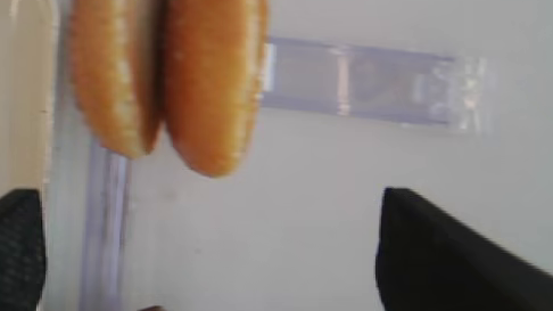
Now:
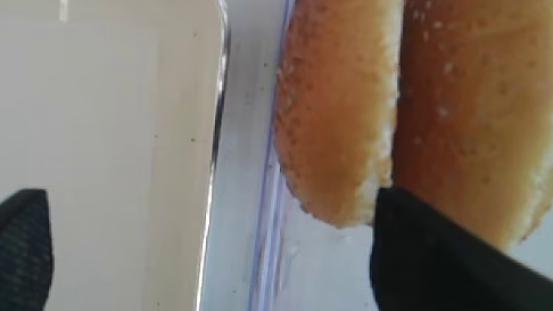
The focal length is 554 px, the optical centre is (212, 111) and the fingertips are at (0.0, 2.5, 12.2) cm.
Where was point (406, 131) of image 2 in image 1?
[164, 75]
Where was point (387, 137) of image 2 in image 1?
[123, 67]
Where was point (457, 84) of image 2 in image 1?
[186, 34]
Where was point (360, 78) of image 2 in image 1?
[98, 22]
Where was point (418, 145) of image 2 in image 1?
[169, 83]
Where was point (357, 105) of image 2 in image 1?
[99, 43]
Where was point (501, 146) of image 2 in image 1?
[210, 76]
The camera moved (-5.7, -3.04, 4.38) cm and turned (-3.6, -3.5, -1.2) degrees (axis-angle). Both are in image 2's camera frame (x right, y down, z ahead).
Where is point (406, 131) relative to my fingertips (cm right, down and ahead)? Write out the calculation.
Match in image 1: (164, 75)
Lens distortion: small
With the camera's turn undone = (164, 75) rotated by (3.6, 3.5, 1.2) degrees = (199, 39)
Parallax in x = 199 - 406 = -207 px
Pixels from centre = 199 - 212 = -13 px
Depth = (focal length * move right - pixels from centre * move ahead) / parallax = (554 * (-5.7) - (-13) * 4.38) / (-207) = (-3157.8 - (-56.94)) / (-207) = -3100.86 / (-207) = 15.0 cm
Right of the camera = (x - centre x) * depth / focal length = (406 - 212) * 15.0 / 554 = 5.3 cm
Down from the camera = (y - centre y) * depth / focal length = (131 - 111) * 15.0 / 554 = 0.5 cm
Offset = (right, down, depth) - fingertips = (5.3, 0.5, 15.0) - (0.0, 2.5, 12.2) = (5.3, -2.0, 2.8) cm
If I closed now, would that point be between the fingertips? no
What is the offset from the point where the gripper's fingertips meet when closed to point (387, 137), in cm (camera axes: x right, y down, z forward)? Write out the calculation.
Match in image 1: (123, 67)
Lens distortion: small
With the camera's turn undone = (123, 67) rotated by (3.6, 3.5, 1.2) degrees = (158, 31)
Parallax in x = 158 - 387 = -229 px
Pixels from centre = 158 - 212 = -54 px
Depth = (focal length * move right - pixels from centre * move ahead) / parallax = (554 * (-5.7) - (-54) * 4.38) / (-229) = (-3157.8 - (-236.52)) / (-229) = -2921.28 / (-229) = 12.8 cm
Right of the camera = (x - centre x) * depth / focal length = (387 - 212) * 12.8 / 554 = 4.0 cm
Down from the camera = (y - centre y) * depth / focal length = (137 - 111) * 12.8 / 554 = 0.6 cm
Offset = (right, down, depth) - fingertips = (4.0, 0.6, 12.8) - (0.0, 2.5, 12.2) = (4.0, -1.9, 0.6) cm
If I closed now, would that point be between the fingertips? maybe
